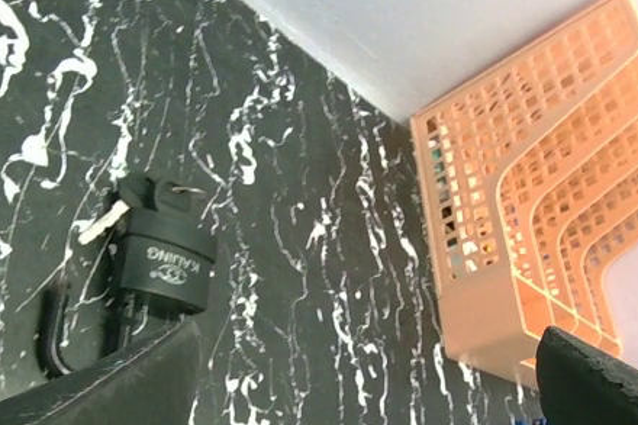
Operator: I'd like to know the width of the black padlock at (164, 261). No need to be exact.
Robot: 53 mm
